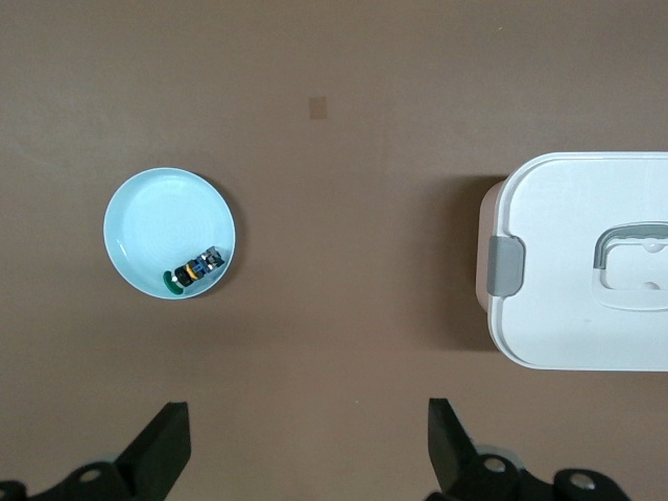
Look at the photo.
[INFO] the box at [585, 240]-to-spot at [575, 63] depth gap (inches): 4.4
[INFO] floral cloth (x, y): not found
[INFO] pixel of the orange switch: not in view
